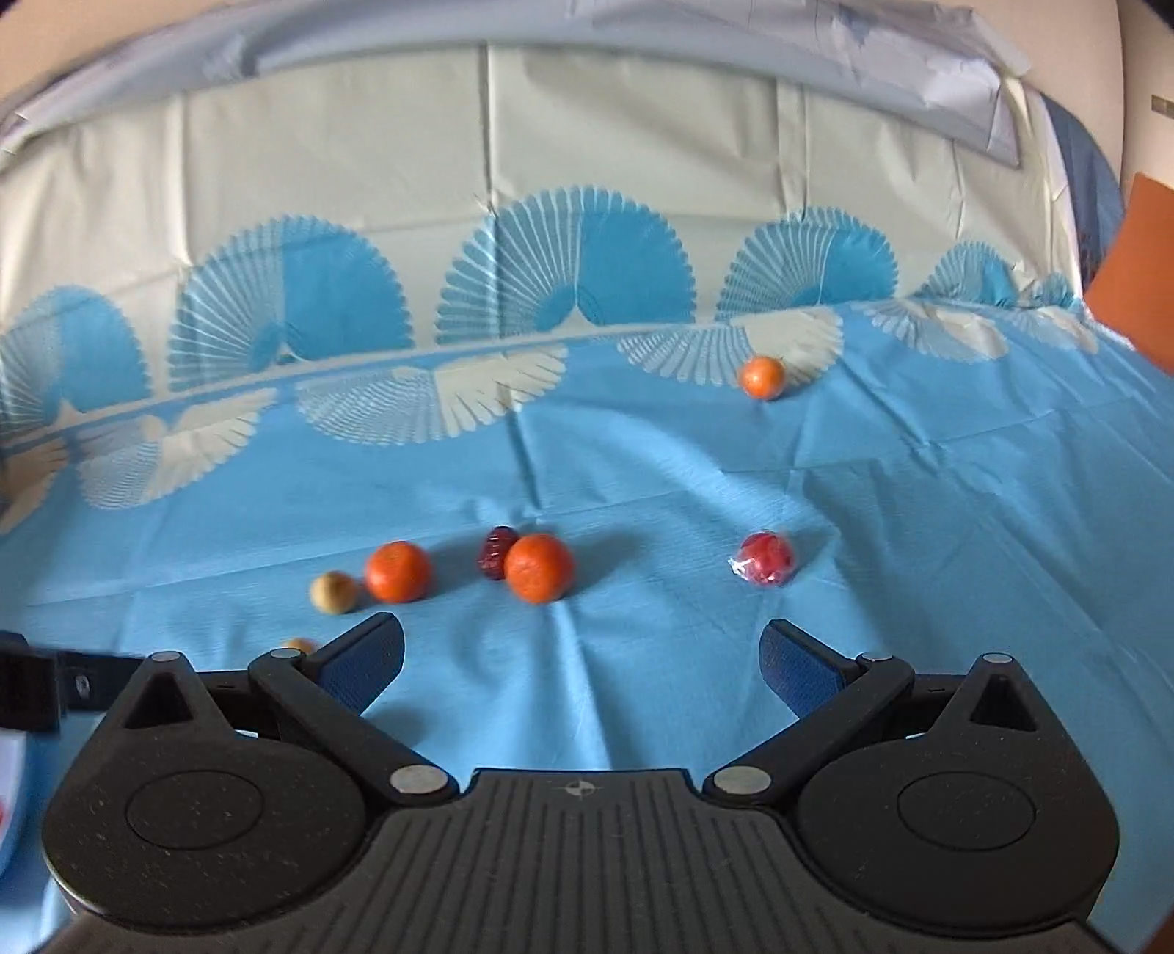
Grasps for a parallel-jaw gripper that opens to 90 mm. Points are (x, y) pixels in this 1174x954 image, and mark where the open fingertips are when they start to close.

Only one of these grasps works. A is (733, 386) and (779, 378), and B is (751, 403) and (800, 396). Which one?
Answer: A

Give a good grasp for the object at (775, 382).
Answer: [[712, 381], [809, 392]]

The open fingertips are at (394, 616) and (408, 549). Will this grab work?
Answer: Yes

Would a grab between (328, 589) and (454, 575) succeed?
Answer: No

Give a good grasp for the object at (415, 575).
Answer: [[399, 534], [402, 633]]

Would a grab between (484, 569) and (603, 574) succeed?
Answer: Yes

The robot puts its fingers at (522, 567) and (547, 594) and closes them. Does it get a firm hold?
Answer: No

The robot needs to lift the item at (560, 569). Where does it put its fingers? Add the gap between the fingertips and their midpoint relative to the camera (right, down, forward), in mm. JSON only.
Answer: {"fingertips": [[490, 584], [594, 568]], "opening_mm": 57, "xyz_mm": [-23, 45, 294]}

